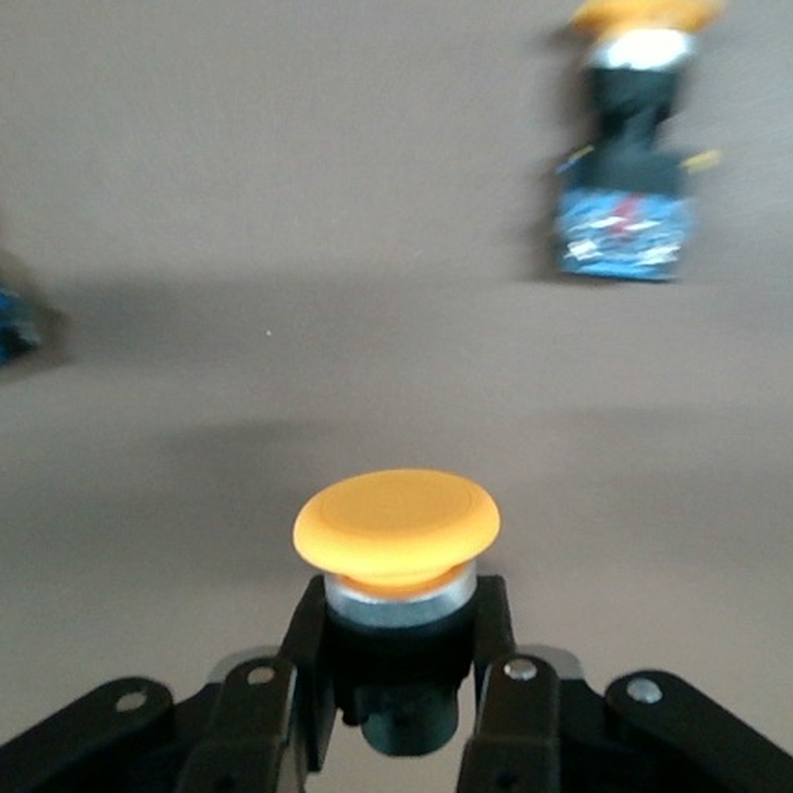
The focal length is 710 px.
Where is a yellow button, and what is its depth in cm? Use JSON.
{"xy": [390, 531], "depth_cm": 13.5}
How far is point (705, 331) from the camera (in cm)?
24.0
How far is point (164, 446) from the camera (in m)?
0.25
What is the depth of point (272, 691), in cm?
11.3
